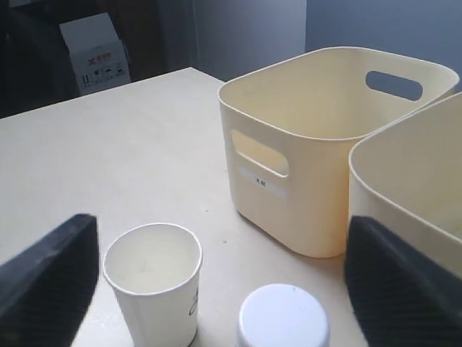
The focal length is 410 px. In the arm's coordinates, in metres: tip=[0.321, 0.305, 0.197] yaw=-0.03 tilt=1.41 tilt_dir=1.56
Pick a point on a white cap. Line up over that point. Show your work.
White cap: pixel (282, 318)
Where the gripper would land: below the image
Error right in the image ≈ 0.020 m
Error up in the image ≈ 0.028 m
Image right, in the arm's axes = (cos(yaw), sin(yaw)) = (cos(-0.03), sin(-0.03)) = (1.000, -0.030)
Image up, in the arm's axes = (-sin(yaw), cos(yaw)) = (0.030, 1.000)
Move = error right × image right + error up × image up = 0.020 × (1.000, -0.030) + 0.028 × (0.030, 1.000) = (0.021, 0.027) m
Target = tip + move = (0.321, 0.305) + (0.021, 0.027) = (0.342, 0.332) m
Distance to move = √(0.021² + 0.027²) = 0.034 m
Lined up before the move (within 0.02 m)? 0.034 ≥ 0.02, so no
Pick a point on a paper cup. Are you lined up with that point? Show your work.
Paper cup: pixel (150, 265)
Where the gripper would land: below the image
Error right in the image ≈ -0.076 m
Error up in the image ≈ 0.165 m
Image right, in the arm's axes = (cos(yaw), sin(yaw)) = (cos(-0.03), sin(-0.03)) = (1.000, -0.030)
Image up, in the arm's axes = (-sin(yaw), cos(yaw)) = (0.030, 1.000)
Move = error right × image right + error up × image up = -0.076 × (1.000, -0.030) + 0.165 × (0.030, 1.000) = (-0.071, 0.167) m
Target = tip + move = (0.321, 0.305) + (-0.071, 0.167) = (0.250, 0.472) m
Distance to move = √((-0.071)² + 0.167²) = 0.181 m
Lined up (within 0.02 m)? 0.181 ≥ 0.02, so no
